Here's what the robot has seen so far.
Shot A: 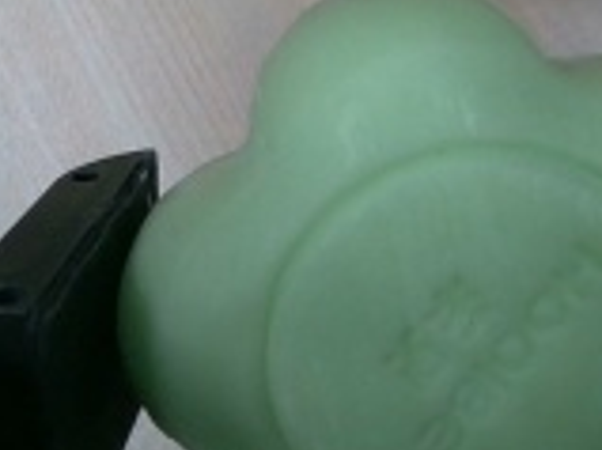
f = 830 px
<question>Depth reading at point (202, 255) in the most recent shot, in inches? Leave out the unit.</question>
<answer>2.9</answer>
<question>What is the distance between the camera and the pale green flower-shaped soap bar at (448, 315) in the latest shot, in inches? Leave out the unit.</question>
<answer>2.7</answer>
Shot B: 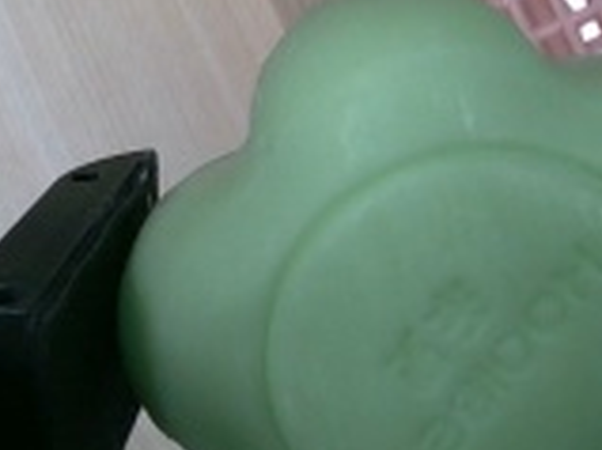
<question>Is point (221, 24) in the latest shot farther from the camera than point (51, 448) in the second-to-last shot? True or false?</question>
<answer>True.</answer>
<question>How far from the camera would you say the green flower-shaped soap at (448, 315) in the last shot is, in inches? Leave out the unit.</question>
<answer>2.7</answer>
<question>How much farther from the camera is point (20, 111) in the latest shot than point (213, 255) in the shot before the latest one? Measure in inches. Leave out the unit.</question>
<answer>4.8</answer>
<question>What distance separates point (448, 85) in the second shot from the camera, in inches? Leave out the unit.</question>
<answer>2.7</answer>
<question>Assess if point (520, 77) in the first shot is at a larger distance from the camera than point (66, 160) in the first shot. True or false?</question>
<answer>False.</answer>
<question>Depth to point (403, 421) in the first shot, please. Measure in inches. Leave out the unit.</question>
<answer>2.8</answer>
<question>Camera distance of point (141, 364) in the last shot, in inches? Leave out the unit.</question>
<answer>3.1</answer>
